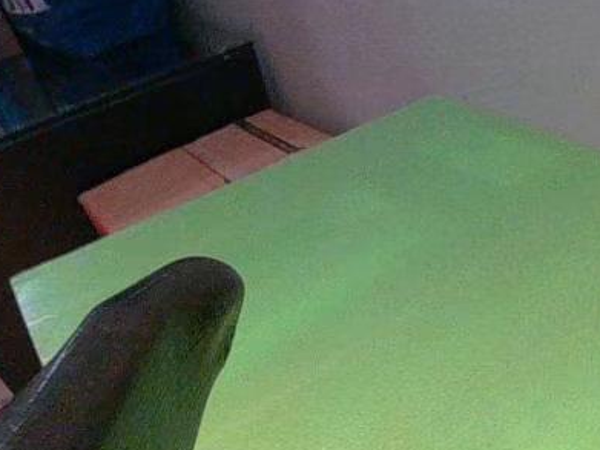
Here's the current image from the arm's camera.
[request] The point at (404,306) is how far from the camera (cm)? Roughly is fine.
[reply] About 40 centimeters.
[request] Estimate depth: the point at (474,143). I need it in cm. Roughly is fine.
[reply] Maybe 55 centimeters.
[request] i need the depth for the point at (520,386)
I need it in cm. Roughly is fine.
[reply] Roughly 32 centimeters.
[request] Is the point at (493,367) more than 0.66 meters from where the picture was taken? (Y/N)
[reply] N
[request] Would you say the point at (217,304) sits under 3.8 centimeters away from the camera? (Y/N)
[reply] N
